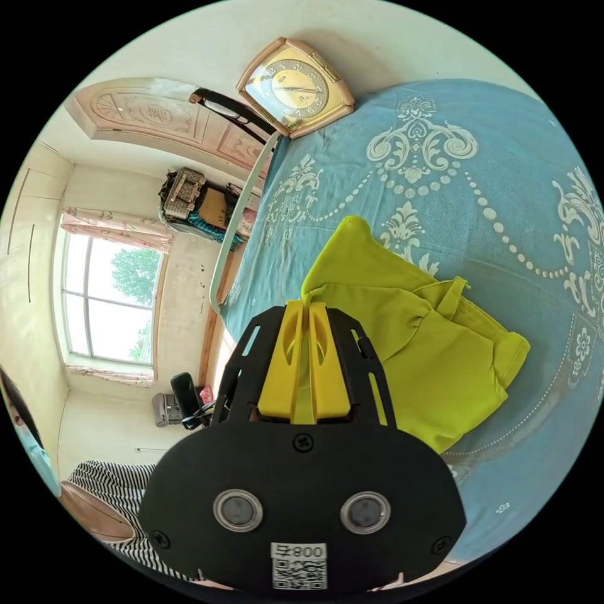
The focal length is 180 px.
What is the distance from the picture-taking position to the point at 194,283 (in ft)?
7.222

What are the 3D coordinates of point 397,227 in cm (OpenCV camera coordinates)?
(13.6, -11.3, 22.0)

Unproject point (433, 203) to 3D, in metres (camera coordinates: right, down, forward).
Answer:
(0.178, -0.140, 0.179)

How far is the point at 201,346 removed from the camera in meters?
2.601

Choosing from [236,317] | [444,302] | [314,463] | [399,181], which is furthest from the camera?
[236,317]

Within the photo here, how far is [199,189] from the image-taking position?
124.9 centimetres

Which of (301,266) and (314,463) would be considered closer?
(314,463)

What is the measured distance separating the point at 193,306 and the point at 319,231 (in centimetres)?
257.3

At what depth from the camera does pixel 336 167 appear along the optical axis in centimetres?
32.8

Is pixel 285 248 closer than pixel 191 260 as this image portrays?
Yes

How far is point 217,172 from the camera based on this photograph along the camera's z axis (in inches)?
45.86

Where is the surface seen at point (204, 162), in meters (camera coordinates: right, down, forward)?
(-0.822, -1.176, 1.021)

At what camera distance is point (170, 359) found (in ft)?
7.587

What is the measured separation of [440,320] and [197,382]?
3.649 m

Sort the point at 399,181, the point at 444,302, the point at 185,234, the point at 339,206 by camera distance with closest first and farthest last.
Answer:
1. the point at 444,302
2. the point at 399,181
3. the point at 339,206
4. the point at 185,234

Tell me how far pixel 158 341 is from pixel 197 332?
66.4cm

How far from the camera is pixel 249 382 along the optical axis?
6.7 cm

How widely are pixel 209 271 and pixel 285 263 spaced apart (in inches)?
90.19

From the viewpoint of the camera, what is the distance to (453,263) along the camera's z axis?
16.1 centimetres

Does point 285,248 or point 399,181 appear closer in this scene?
point 399,181

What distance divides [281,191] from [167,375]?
3.310 meters

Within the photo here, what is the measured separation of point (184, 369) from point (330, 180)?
3352 mm

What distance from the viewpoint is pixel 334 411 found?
5.8 cm
